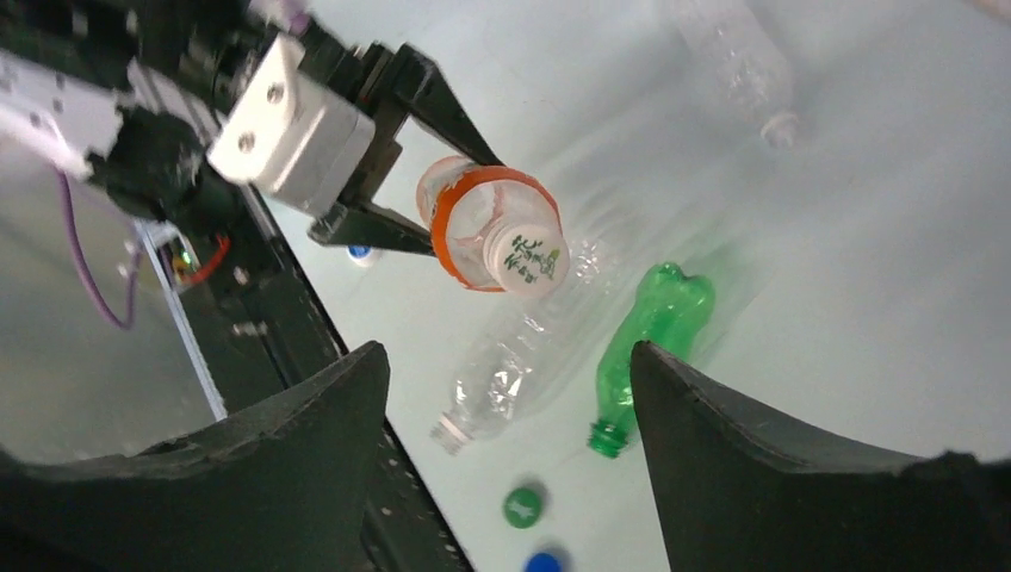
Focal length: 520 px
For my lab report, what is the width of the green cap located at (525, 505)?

~31 mm

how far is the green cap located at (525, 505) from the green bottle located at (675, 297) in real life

~200 mm

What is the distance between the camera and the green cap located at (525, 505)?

~400 mm

